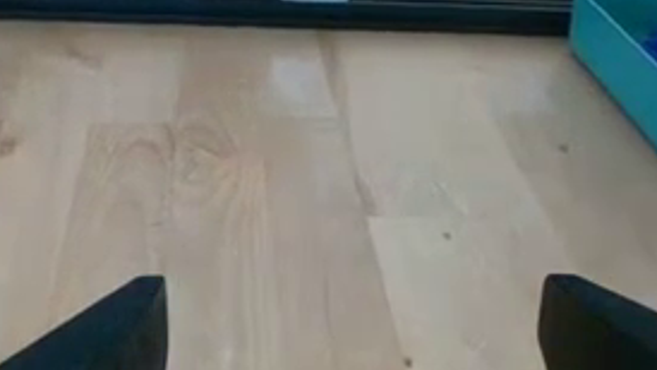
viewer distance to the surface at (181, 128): 16 in
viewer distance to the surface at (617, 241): 15 in
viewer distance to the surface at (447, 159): 17 in
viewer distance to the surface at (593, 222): 15 in
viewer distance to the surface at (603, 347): 4 in
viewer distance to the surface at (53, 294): 12 in
